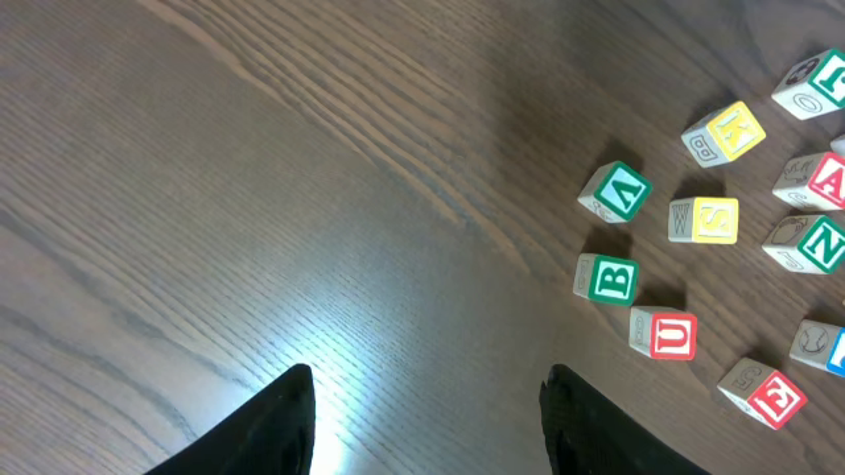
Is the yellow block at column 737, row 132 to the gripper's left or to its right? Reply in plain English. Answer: Horizontally, the yellow block at column 737, row 132 is offset from the gripper to the right.
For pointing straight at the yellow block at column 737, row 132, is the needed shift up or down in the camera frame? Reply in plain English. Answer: In the wrist camera frame, the gripper points at the yellow block at column 737, row 132 by going up.
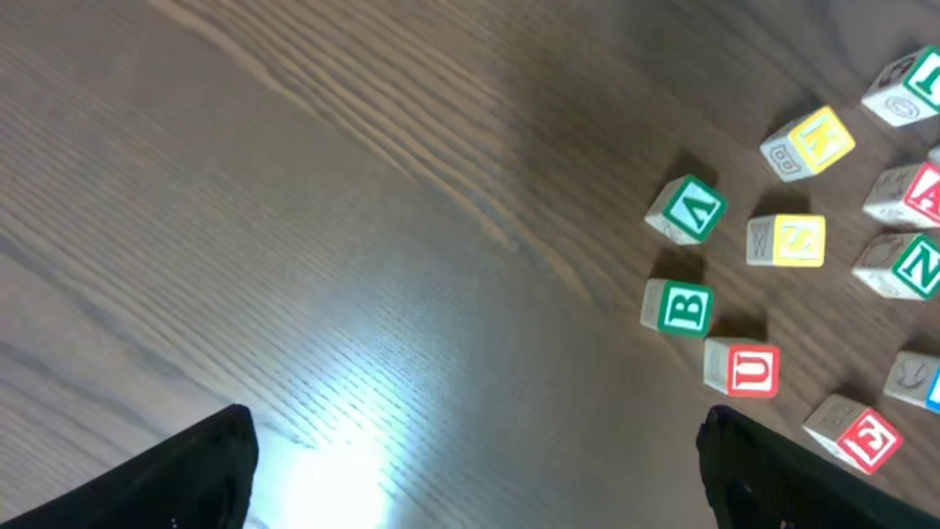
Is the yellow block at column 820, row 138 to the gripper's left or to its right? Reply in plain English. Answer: Horizontally, the yellow block at column 820, row 138 is offset from the gripper to the right.
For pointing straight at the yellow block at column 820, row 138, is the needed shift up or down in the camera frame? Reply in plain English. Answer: In the wrist camera frame, the gripper points at the yellow block at column 820, row 138 by going up.
